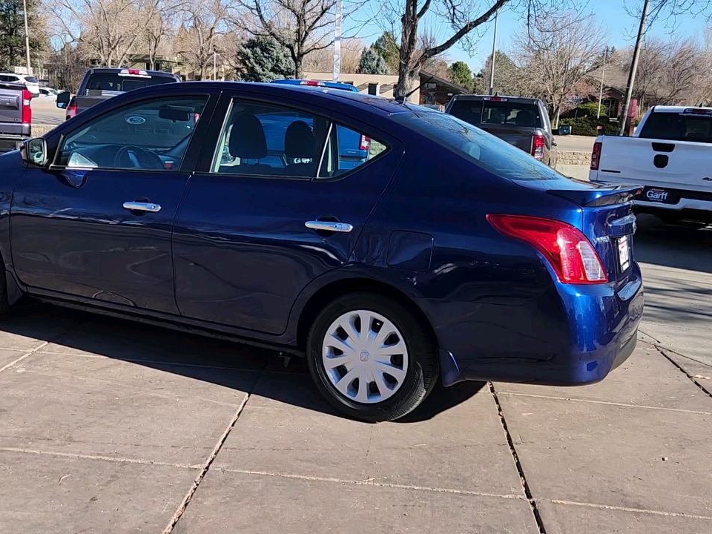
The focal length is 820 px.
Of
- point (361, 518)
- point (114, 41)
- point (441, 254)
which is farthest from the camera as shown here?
point (114, 41)

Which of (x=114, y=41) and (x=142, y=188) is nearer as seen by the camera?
(x=142, y=188)

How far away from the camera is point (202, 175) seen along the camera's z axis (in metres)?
4.50

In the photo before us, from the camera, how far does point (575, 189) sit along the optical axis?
13.4 ft

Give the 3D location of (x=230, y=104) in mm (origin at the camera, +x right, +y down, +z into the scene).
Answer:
(-711, -916, 4592)

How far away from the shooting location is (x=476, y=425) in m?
4.28

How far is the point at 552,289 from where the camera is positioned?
3.71 meters

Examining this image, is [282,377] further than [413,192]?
Yes

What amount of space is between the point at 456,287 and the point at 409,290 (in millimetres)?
231

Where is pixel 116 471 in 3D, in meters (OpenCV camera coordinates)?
(-1.04, 0.89, 3.51)

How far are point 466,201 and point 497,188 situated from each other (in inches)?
6.3

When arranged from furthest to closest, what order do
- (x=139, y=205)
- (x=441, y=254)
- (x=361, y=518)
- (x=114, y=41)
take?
1. (x=114, y=41)
2. (x=139, y=205)
3. (x=441, y=254)
4. (x=361, y=518)

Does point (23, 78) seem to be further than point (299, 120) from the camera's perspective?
Yes

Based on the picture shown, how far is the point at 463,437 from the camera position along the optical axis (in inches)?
162

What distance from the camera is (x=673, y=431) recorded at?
439cm

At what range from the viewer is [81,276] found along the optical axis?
4857 millimetres

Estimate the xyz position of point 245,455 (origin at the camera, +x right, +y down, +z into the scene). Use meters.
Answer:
(-0.51, 0.87, 3.75)

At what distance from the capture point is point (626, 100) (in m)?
25.8

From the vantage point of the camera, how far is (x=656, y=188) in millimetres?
10235

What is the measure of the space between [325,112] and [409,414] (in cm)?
165

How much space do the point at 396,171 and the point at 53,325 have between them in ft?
9.28

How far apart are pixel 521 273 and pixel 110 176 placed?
250cm

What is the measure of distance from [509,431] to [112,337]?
2664mm
